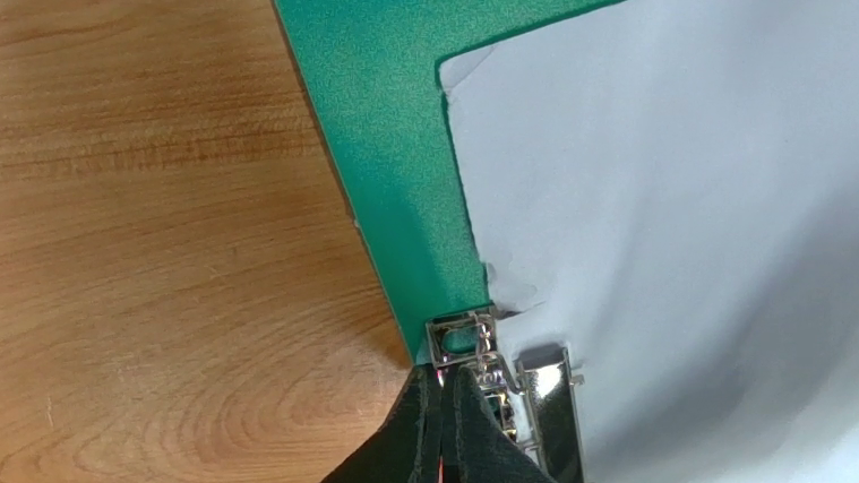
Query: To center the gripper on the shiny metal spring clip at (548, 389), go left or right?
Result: Right
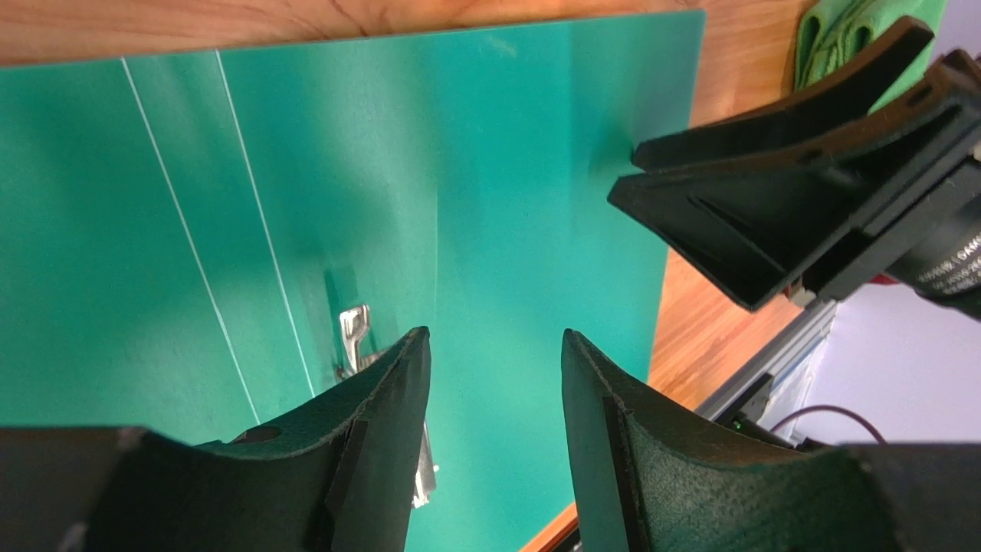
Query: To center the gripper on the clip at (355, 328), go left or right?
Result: Left
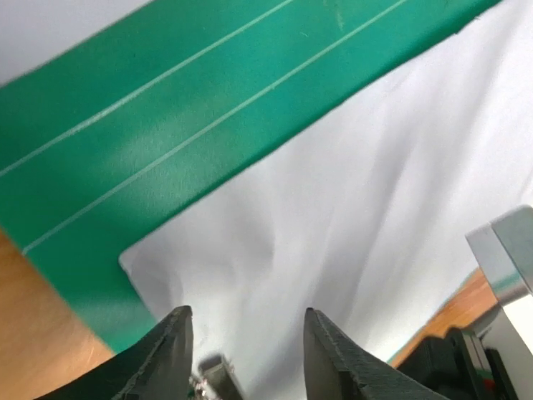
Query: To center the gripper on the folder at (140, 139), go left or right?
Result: Left
